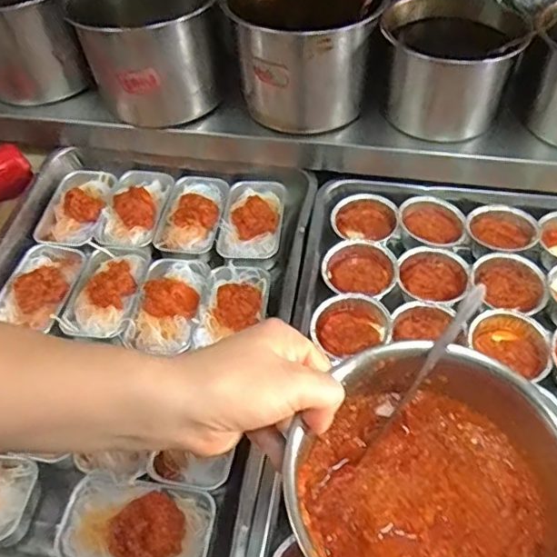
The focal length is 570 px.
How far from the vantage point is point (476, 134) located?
644mm

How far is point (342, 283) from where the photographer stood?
60.4cm

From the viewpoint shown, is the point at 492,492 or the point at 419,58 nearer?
the point at 492,492

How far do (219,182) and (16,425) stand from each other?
470 mm

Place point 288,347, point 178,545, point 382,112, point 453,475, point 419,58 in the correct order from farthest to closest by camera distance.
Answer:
point 382,112 > point 419,58 > point 178,545 > point 453,475 > point 288,347

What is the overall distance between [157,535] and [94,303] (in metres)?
0.248

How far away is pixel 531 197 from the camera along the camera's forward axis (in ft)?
2.093

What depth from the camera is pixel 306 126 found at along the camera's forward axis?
666mm

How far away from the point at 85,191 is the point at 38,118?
0.380 feet

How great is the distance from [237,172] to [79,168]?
202 mm

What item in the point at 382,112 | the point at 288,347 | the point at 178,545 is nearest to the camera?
the point at 288,347

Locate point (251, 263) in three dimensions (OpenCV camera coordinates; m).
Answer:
(-0.030, -0.016, 0.624)

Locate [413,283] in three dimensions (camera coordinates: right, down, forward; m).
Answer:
(0.144, 0.006, 0.601)

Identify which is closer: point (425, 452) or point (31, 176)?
point (425, 452)

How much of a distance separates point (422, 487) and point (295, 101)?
45.1 cm

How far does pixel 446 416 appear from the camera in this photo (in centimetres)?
37.4

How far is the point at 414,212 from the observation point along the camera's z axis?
65.1cm

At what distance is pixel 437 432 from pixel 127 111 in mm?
524

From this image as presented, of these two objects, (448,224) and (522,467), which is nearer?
(522,467)

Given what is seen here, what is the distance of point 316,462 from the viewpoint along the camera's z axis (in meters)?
0.354

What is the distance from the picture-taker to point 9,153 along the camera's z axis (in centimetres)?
68.7

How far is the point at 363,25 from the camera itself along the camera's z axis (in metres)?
0.579

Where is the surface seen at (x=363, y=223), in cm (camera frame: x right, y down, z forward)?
(9.8, -6.4, 65.0)
